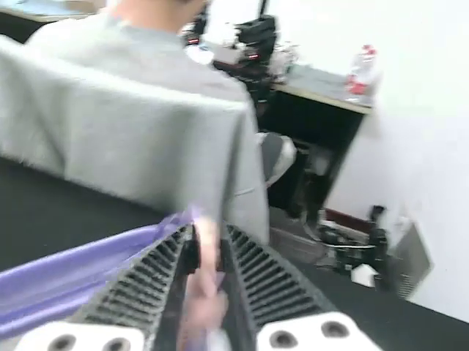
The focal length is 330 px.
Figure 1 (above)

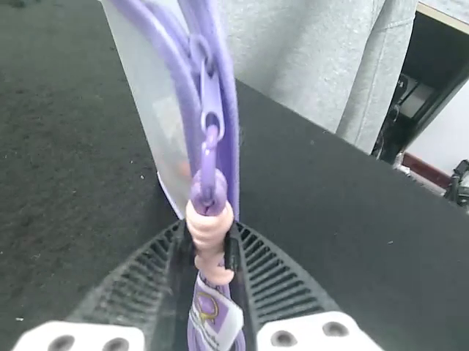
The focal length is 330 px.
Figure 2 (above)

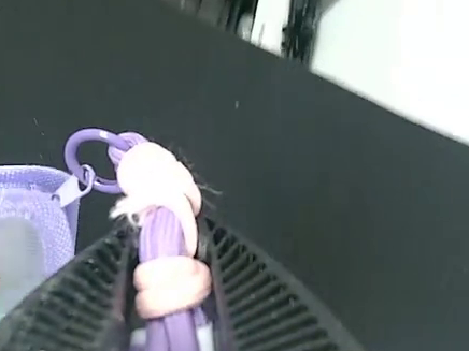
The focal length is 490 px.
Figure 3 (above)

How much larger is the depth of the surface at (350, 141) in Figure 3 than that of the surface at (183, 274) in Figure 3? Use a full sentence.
The offset in depth of the surface at (350, 141) in Figure 3 relative to the surface at (183, 274) in Figure 3 is 26.8 centimeters.
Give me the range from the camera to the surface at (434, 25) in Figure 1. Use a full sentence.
The depth at the surface at (434, 25) in Figure 1 is 145.4 centimeters.
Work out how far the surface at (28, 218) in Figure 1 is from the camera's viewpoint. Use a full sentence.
The surface at (28, 218) in Figure 1 has a depth from the camera of 44.8 centimeters.
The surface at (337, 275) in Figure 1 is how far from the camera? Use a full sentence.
Seen from the camera, the surface at (337, 275) in Figure 1 lies at a depth of 44.6 centimeters.
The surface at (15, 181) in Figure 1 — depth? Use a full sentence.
The distance from the camera to the surface at (15, 181) in Figure 1 is 50.9 centimeters.
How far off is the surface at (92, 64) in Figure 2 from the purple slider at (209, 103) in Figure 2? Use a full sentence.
The real-world distance between the purple slider at (209, 103) in Figure 2 and the surface at (92, 64) in Figure 2 is approximately 34.4 centimeters.
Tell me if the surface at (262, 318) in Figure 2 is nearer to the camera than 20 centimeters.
Yes
